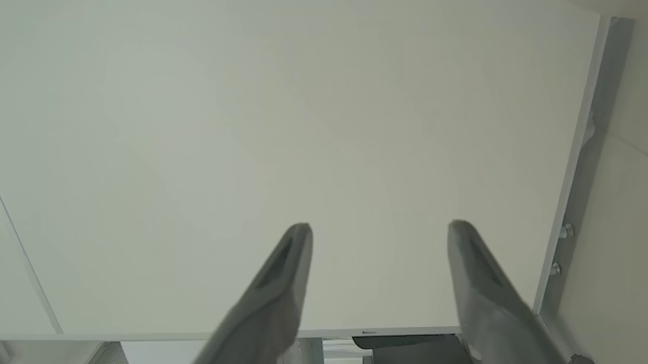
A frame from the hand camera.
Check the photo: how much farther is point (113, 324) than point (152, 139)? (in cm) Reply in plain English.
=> Something like 18.7 cm.
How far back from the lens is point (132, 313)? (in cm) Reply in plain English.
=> Around 93.2 cm.
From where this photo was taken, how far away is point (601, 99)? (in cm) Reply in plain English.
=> Point (601, 99) sits about 72.2 cm away.
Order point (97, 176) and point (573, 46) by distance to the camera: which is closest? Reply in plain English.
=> Point (573, 46).
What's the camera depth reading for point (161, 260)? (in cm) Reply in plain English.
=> Maybe 86.9 cm.
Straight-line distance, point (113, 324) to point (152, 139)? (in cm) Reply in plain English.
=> About 46.8 cm, straight-line.
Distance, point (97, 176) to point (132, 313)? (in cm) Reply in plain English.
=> Around 33.5 cm, point to point.
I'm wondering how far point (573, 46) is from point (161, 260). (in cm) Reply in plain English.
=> They're about 91.3 cm apart.
